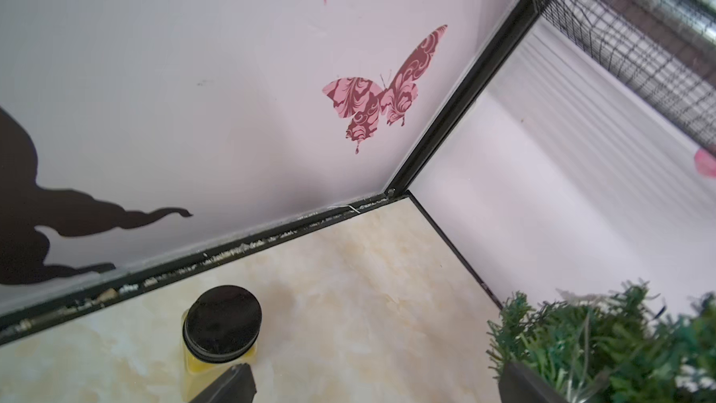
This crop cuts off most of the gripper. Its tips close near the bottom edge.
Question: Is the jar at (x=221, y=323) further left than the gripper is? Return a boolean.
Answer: true

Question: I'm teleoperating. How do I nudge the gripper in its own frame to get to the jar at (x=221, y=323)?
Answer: 9.3 cm to the left, 3.3 cm down and 5.9 cm forward

